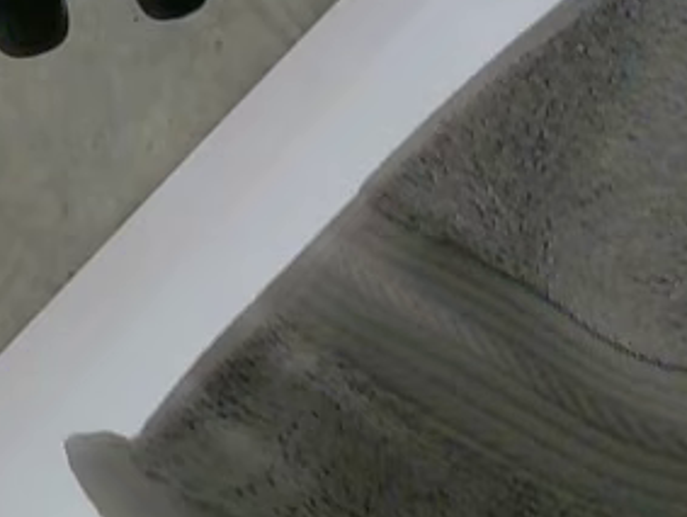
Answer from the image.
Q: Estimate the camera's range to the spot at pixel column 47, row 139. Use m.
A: The camera is 0.61 m from the spot at pixel column 47, row 139.
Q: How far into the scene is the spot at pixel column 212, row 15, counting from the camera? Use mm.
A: Approximately 647 mm.
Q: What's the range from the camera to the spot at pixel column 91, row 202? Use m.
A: Close to 0.62 m.
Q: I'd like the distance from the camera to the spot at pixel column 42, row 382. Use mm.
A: Looks like 502 mm.
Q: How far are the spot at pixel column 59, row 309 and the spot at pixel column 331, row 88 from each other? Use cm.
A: Best guess: 22 cm.
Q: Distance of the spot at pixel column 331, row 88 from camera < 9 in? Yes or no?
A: no
